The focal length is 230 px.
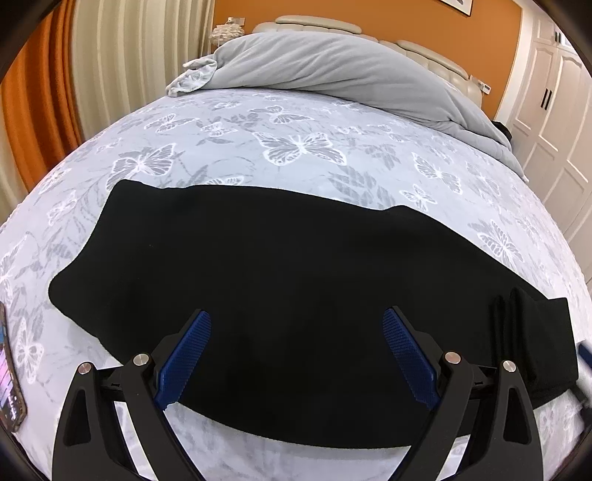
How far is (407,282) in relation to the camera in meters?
0.183

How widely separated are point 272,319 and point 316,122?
0.470 m

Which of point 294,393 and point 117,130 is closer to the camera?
point 294,393

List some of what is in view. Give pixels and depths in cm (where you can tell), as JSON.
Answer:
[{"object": "phone", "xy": [9, 374]}, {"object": "black pants", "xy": [281, 289], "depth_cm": 16.7}, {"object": "butterfly-print bedspread", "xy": [296, 144], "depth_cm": 36.9}]

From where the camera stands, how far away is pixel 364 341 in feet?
0.486

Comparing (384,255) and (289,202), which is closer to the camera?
(384,255)

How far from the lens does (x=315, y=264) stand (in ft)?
0.604

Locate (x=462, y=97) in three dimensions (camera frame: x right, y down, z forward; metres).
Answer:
(0.763, -0.695, 0.673)

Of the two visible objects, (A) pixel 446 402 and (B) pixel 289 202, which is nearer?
(A) pixel 446 402

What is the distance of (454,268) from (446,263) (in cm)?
1.2

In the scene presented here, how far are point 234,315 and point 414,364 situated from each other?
11.9 cm

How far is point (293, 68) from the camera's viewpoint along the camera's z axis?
23.83 inches

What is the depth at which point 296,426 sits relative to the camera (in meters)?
0.110

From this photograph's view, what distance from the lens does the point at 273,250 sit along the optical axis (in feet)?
0.614

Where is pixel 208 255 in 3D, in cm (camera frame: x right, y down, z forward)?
(-7.3, 0.6, 17.8)

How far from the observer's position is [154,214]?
199mm

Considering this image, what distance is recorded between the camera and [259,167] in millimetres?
305

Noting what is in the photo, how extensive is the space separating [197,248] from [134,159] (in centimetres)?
26.7
